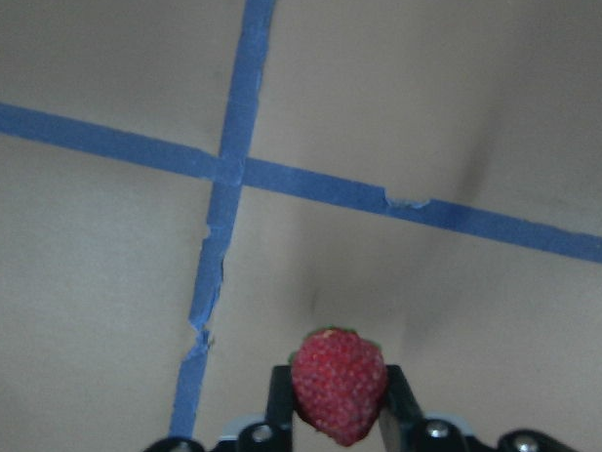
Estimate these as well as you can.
Find out if the spot at pixel (488, 113) is farther than 400 mm from the camera
Answer: No
Which sits closer to the camera, the spot at pixel (325, 390) or the spot at pixel (11, 341), in this frame?
Answer: spot at pixel (325, 390)
The spot at pixel (501, 357) and the spot at pixel (295, 101): which one is nearer to the camera?
Answer: spot at pixel (295, 101)
how far is it the spot at pixel (325, 390) to the spot at pixel (488, 113)
Report lengths in mm. Digits only.
Answer: 103
Distance of the spot at pixel (11, 341) relative to the spot at pixel (295, 101), in mm? Digits only.
Answer: 139
Where along the depth axis is the spot at pixel (74, 189), counting from the camera, in mm? Digits only.
Answer: 154
What is the Euclidean distance between the spot at pixel (74, 189) and the spot at pixel (508, 81), in mm? Digits only.
Answer: 149
